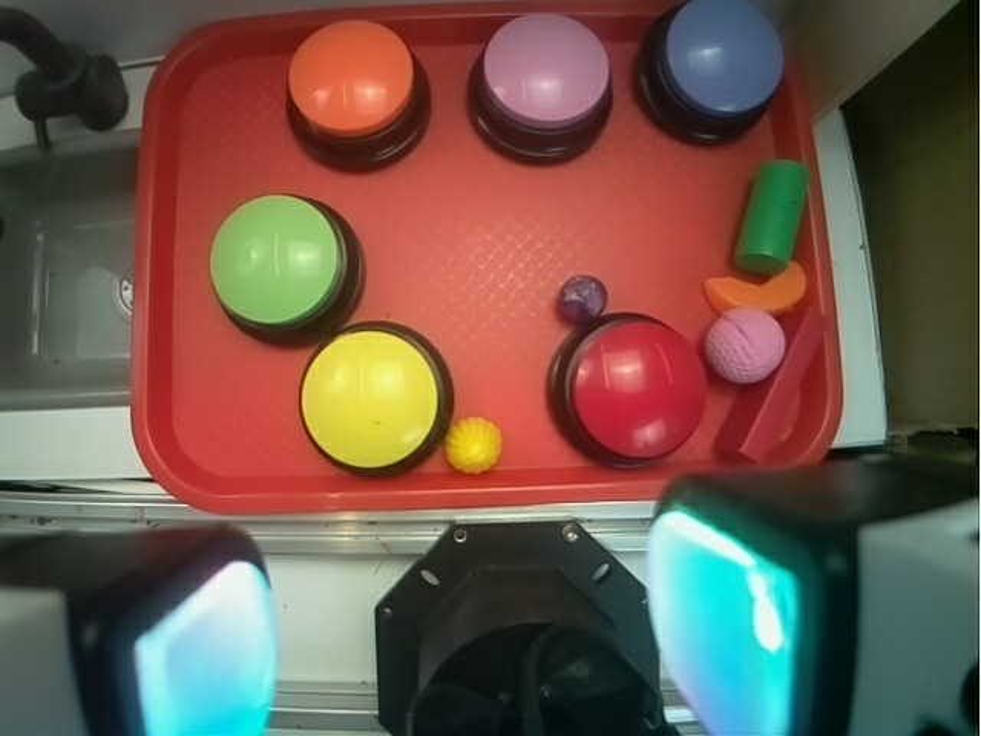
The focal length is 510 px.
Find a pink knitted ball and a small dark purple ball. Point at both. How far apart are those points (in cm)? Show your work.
Pink knitted ball: pixel (742, 345), depth ≈ 27.1 cm
Small dark purple ball: pixel (581, 296), depth ≈ 27.8 cm
Offset across the image ≈ 9.1 cm
Depth offset = 27.8 − 27.1 = 0.7 cm
Straight-line distance = √(offset across the image² + depth offset²) = √(9.1² + 0.7²) = 9.1 cm
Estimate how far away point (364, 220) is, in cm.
30.6
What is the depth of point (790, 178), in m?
0.275
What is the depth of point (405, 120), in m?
0.290
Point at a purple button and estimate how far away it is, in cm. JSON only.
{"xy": [544, 72], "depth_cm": 27.9}
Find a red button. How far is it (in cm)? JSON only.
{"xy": [632, 384], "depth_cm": 26.1}
